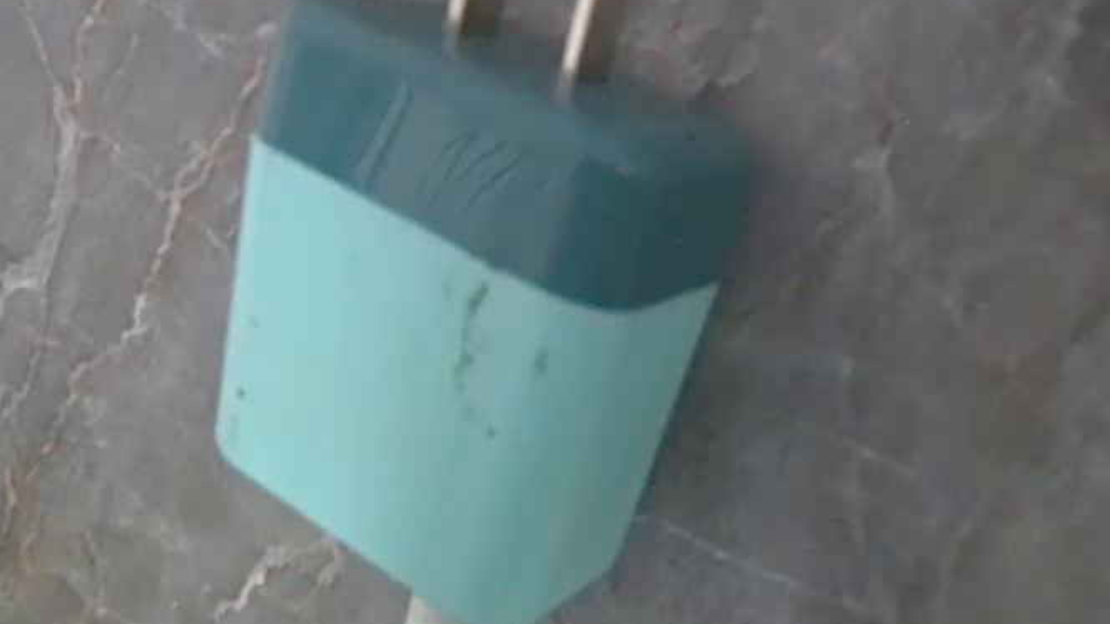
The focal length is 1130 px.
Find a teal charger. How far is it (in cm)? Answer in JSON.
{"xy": [495, 209], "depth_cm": 9.9}
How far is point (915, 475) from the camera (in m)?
0.113
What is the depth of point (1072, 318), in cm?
10.4
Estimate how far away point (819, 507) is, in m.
0.119
